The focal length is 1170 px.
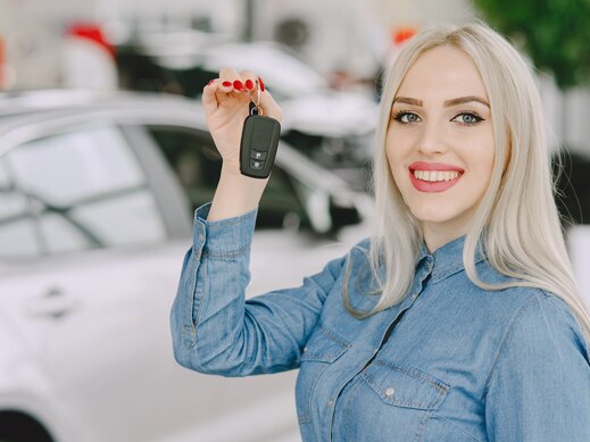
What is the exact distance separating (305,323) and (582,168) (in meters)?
7.99

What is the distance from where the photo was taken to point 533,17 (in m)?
6.22

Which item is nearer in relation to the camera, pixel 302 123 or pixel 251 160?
pixel 251 160

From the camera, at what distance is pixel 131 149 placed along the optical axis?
3.88 metres

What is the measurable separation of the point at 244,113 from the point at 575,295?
64cm

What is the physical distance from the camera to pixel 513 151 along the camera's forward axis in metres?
1.95

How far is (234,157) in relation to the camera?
2.04 meters

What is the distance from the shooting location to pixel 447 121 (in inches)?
78.4

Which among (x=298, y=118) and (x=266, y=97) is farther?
(x=298, y=118)

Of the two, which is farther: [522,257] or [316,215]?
[316,215]

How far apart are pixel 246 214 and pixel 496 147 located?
1.46 ft

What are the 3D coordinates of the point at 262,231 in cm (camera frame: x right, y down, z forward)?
(-12, 4, 424)

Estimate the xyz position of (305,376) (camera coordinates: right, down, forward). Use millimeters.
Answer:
(18, 276, 2075)

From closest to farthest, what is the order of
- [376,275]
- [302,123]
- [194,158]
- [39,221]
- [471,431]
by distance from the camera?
[471,431] < [376,275] < [39,221] < [194,158] < [302,123]

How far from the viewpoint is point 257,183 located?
2.04 m

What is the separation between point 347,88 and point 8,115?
1122 cm

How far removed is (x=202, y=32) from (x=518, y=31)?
1932cm

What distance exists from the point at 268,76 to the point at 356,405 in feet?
32.0

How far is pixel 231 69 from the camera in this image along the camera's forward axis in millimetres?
2009

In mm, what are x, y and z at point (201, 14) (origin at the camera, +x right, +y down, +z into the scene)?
(-2005, -4449, 25263)

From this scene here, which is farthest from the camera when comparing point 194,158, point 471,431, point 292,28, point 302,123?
point 292,28

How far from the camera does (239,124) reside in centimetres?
204

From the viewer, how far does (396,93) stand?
207 cm
